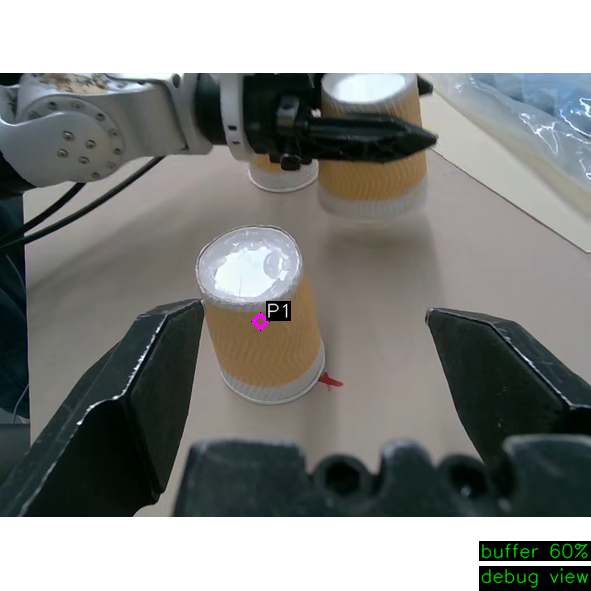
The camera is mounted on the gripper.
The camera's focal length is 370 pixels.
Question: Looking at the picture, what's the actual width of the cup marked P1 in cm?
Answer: ~5.7 cm

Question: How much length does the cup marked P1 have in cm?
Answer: ~10.4 cm

